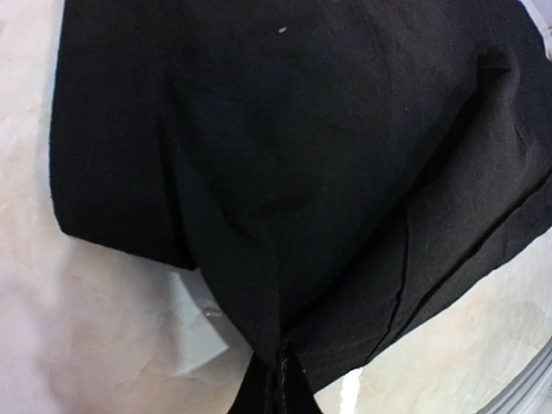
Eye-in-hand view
Which is nearest the camera out of pixel (40,249) and pixel (435,208)?
Answer:
Pixel (40,249) sits closer.
How far back from the lens is pixel (154,392)?
Answer:
Approximately 8.3 centimetres.
What distance separates the dark cloth at (285,172) from the camera?
Answer:
9.8 centimetres.
How far apart are pixel (40,249) and the dark cloth at (285,172) in real space, point to point?
Answer:
Best guess: 8.7 centimetres.
In this picture, how far from the camera is pixel (260,28)?
Answer:
The camera is 9.2 centimetres from pixel (260,28).
From where this photo was taken, how far away is pixel (251,316)?
Answer:
I'd estimate 9.0 centimetres.
From the camera's point of view, is pixel (370,246) more than 20 centimetres away?
Answer:
No.
What's the distance to pixel (263,129) from the camera position?
Answer:
Looks like 9.5 centimetres.
